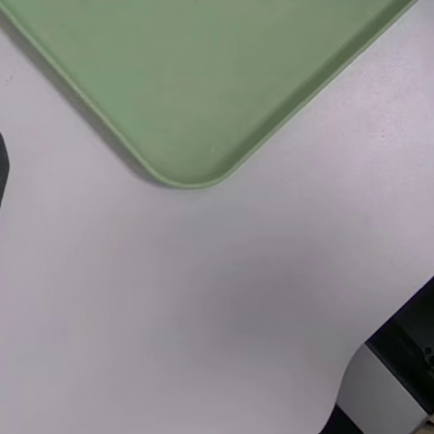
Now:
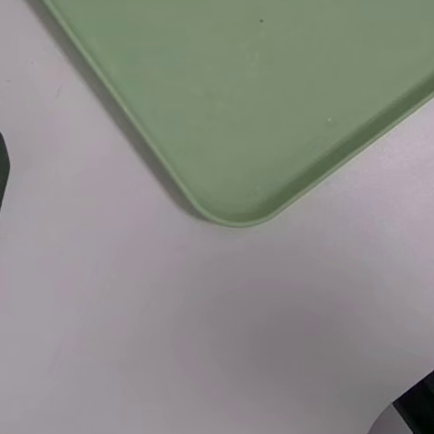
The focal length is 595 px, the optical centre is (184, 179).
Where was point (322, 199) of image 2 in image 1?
[274, 155]
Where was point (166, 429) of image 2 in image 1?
[150, 389]
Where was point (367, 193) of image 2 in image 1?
[316, 145]
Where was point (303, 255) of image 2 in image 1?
[262, 210]
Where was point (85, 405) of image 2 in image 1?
[70, 374]
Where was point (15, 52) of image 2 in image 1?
out of view
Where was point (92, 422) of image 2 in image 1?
[78, 389]
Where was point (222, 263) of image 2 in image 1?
[186, 225]
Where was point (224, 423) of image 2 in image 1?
[205, 378]
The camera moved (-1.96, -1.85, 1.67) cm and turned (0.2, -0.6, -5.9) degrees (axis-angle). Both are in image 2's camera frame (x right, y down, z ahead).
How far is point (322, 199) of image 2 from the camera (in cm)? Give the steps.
Same point in image 1: (274, 155)
Lens distortion: small
With the camera's turn undone = (274, 155) rotated by (-0.2, 0.6, 5.9) degrees = (282, 167)
Disparity in x = 282 - 322 = -40 px
Pixels from centre = 282 - 184 = 98 px
Depth = (focal length * move right - pixels from centre * move ahead) / disparity = (595 * (-1.96) - 98 * 1.67) / (-40) = (-1166.2 - 163.66) / (-40) = -1329.86 / (-40) = 33.2 cm
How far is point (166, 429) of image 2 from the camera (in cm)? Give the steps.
Same point in image 1: (150, 389)
Lens distortion: small
With the camera's turn undone = (150, 389) rotated by (-0.2, 0.6, 5.9) degrees = (135, 387)
Disparity in y = 387 - 429 = -42 px
Pixels from centre = 387 - 179 = 208 px
Depth = (focal length * move down - pixels from centre * move ahead) / disparity = (595 * (-1.85) - 208 * 1.67) / (-42) = (-1100.75 - 347.36) / (-42) = -1448.11 / (-42) = 34.5 cm
